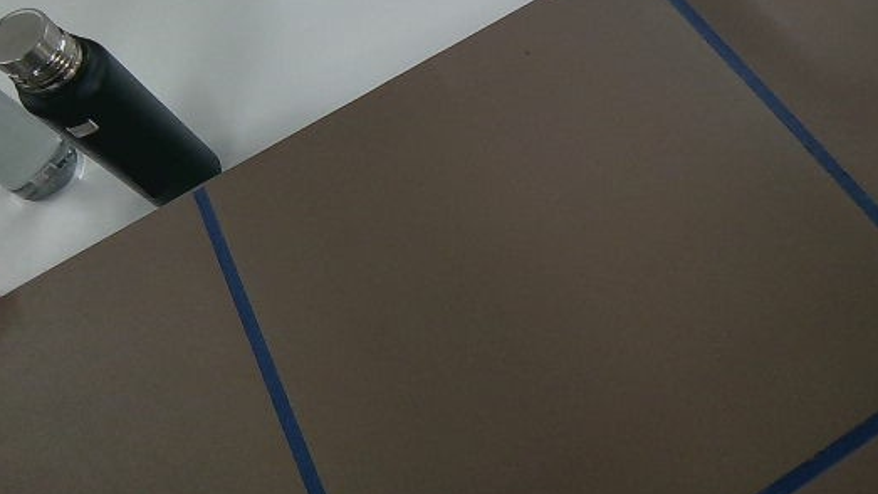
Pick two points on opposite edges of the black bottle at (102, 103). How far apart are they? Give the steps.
True size ≈ 6.6 cm
Edges: (74, 142), (127, 70)
Apparent size = √((127 - 74)² + (142 - 70)²) = 89 px
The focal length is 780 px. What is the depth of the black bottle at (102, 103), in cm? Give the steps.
Distance = focal length × true size / apparent size = 780 × 6.6 / 89 = 57.8 cm
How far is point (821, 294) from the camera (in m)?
0.499
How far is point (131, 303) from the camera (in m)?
0.568
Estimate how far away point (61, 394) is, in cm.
54.2
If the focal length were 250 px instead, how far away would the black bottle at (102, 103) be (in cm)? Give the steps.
Distance = focal length × true size / apparent size = 250 × 6.6 / 89 = 18.5 cm
